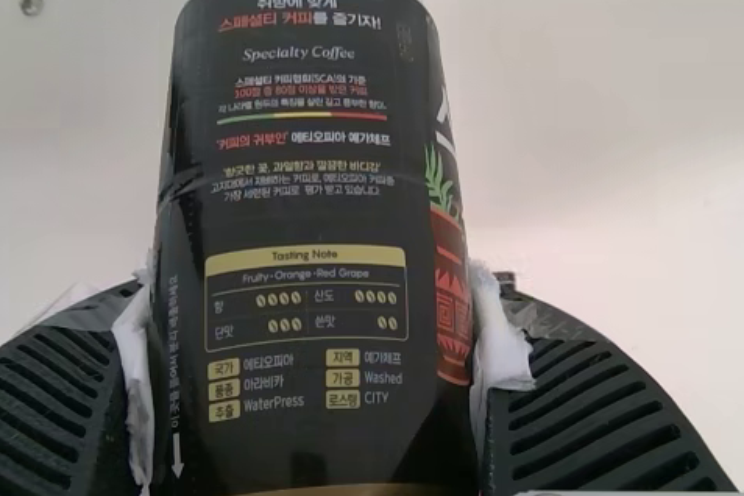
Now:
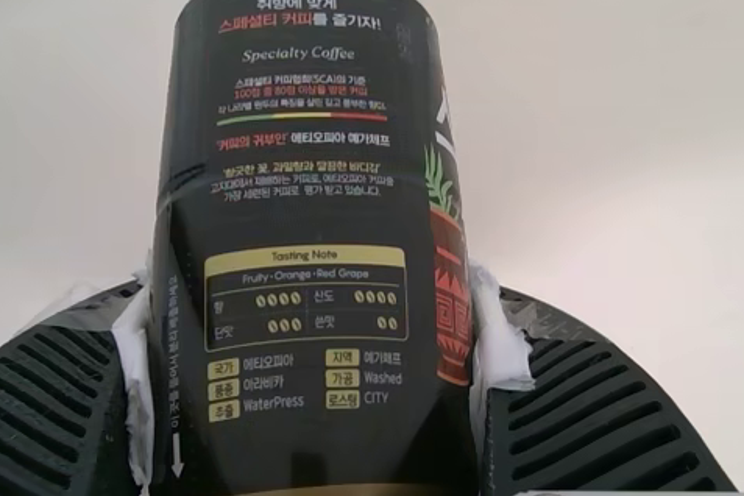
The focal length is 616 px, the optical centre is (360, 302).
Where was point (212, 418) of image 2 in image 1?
moved
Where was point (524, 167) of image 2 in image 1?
[705, 138]
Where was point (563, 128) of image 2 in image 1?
out of view
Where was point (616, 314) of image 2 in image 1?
out of view
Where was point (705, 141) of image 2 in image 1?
out of view
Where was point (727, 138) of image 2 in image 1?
out of view
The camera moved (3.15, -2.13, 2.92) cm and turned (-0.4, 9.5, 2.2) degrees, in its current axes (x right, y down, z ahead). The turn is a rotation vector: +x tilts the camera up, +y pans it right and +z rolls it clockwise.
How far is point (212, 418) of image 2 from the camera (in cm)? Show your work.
Same point in image 1: it moved, so can't triangulate
Estimated depth: about 9.1 cm
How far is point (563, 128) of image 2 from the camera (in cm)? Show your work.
Same point in image 1: out of view, so can't triangulate
Estimated depth: about 24.2 cm
